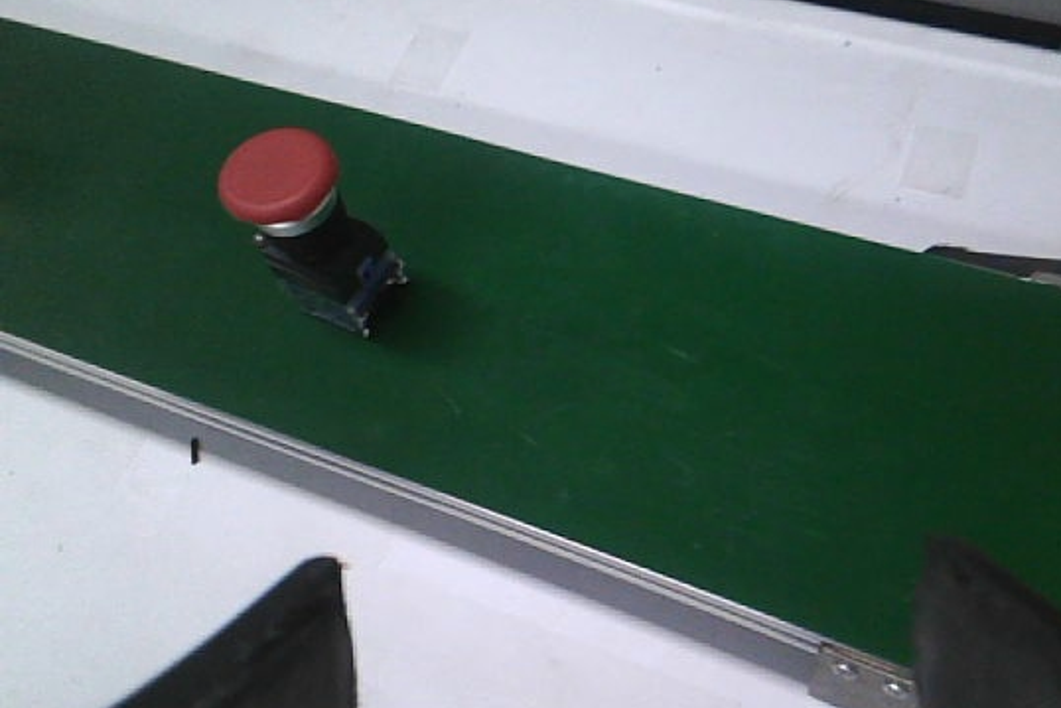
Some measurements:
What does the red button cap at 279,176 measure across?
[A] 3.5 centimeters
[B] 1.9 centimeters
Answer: [A] 3.5 centimeters
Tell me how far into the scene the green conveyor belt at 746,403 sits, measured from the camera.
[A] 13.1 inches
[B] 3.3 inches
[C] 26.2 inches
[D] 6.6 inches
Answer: [A] 13.1 inches
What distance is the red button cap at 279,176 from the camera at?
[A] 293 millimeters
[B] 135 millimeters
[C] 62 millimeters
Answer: [A] 293 millimeters
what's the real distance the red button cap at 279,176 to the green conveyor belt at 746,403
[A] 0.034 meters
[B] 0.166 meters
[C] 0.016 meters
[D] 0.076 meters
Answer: [B] 0.166 meters
